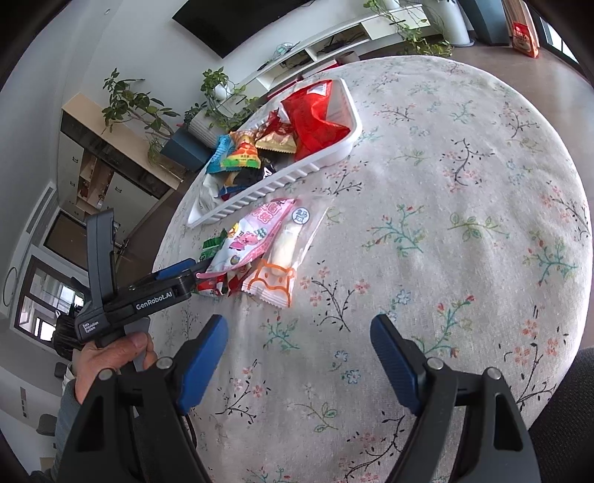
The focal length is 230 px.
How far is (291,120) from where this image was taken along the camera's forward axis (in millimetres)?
235

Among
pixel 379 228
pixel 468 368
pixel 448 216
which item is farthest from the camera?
pixel 379 228

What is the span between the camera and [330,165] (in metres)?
0.22

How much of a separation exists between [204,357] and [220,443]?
0.14 m

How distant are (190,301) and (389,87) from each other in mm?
402

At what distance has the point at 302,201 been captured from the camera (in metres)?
0.22

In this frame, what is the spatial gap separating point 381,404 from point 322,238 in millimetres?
133

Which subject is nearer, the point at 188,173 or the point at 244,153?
the point at 244,153

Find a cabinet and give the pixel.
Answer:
[99,149]

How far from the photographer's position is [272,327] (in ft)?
0.58

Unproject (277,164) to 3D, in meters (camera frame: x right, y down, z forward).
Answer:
(-0.027, -0.127, 0.287)

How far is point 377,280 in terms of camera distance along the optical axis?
0.470ft

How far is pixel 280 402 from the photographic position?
0.462 ft

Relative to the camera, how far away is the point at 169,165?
2536mm

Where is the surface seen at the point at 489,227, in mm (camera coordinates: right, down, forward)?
(123, -20, 106)

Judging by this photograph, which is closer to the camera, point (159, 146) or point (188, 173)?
point (159, 146)

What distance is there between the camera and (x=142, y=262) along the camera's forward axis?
247.2 centimetres

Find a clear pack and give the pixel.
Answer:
(282, 256)

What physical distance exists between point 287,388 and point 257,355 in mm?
42
